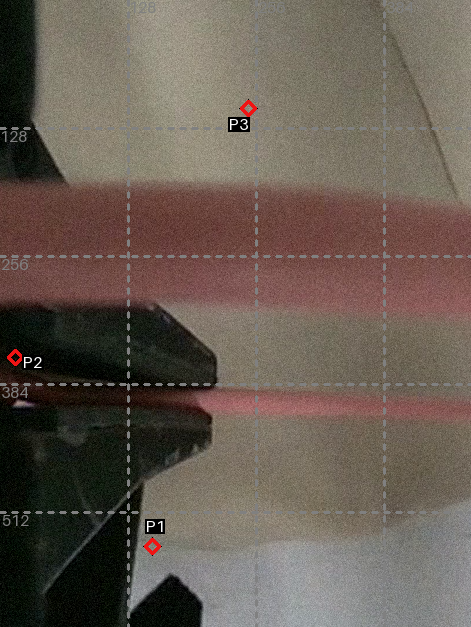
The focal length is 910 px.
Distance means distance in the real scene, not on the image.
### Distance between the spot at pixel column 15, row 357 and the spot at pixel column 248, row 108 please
13.4 cm

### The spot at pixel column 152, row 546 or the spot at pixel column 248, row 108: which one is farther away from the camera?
the spot at pixel column 152, row 546

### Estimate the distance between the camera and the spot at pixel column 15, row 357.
10.8 cm

